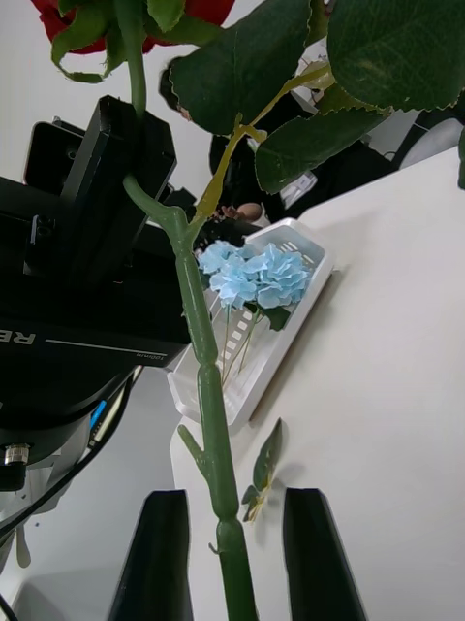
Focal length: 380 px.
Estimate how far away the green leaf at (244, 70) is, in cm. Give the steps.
True size ~ 3.2 cm
Edge pixels: (188, 109), (307, 27)
Apparent size = sqrt((307 - 188)**2 + (109 - 27)**2) = 145 px
Distance = focal length * true size / apparent size = 380 * 3.2 / 145 = 8.4 cm
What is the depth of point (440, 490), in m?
0.286
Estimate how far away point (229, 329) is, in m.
0.857
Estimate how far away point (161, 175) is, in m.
0.115
